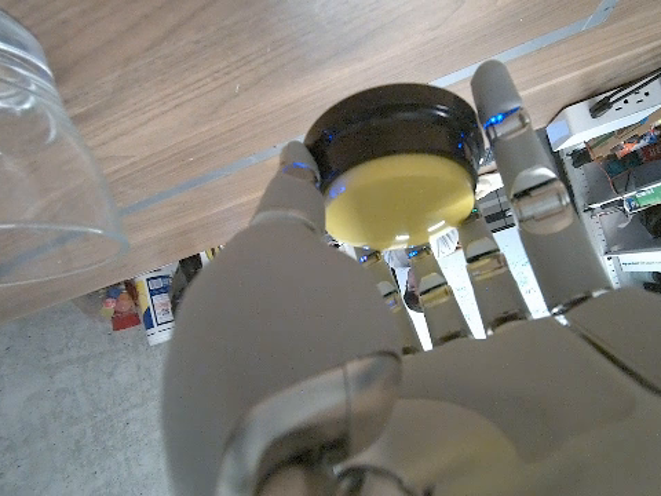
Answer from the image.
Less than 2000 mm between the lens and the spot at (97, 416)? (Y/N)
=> Y
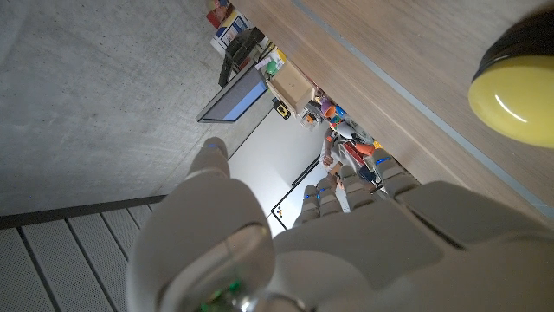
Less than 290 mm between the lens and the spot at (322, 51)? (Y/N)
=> N
